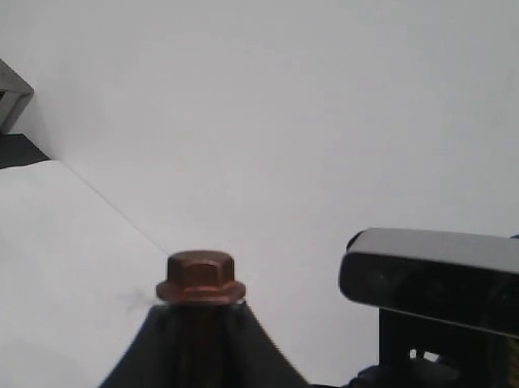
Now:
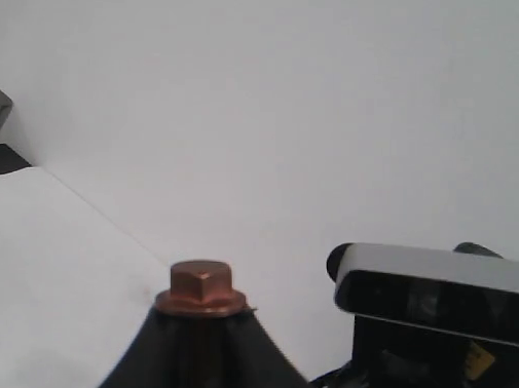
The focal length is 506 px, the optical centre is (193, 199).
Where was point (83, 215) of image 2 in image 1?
[102, 214]
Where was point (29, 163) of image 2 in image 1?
[47, 156]
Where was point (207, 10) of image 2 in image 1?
[252, 7]
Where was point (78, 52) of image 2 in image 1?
[109, 43]
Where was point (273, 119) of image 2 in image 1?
[314, 126]
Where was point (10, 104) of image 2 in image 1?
[31, 92]
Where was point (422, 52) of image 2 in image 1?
[478, 66]
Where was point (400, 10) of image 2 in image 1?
[458, 21]
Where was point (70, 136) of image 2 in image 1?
[92, 130]
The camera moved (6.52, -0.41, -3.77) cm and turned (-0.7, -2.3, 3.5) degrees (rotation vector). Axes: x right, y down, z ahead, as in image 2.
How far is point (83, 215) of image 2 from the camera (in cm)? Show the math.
Same point in image 1: (102, 214)
Lens distortion: small
Without the rotation = (102, 214) rotated by (0.7, 2.3, -3.5) degrees = (124, 213)
Disparity in x = 124 − 83 = 41 px
Pixels from centre = 124 − 193 = -69 px
Depth = (focal length × move right − pixels from centre × move ahead) ÷ disparity = (506 × 6.52 − (-69) × (-3.77)) ÷ 41 = (3299.12 − 260.13) ÷ 41 = 3038.99 ÷ 41 = 74.1 cm
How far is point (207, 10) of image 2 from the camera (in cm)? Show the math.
Same point in image 1: (252, 7)
Lens distortion: small
Without the rotation = (252, 7) rotated by (0.7, 2.3, -3.5) degrees = (261, -5)
Disparity in x = 261 − 207 = 54 px
Pixels from centre = 261 − 193 = 68 px
Depth = (focal length × move right − pixels from centre × move ahead) ÷ disparity = (506 × 6.52 − 68 × (-3.77)) ÷ 54 = (3299.12 − (-256.36)) ÷ 54 = 3555.48 ÷ 54 = 65.8 cm
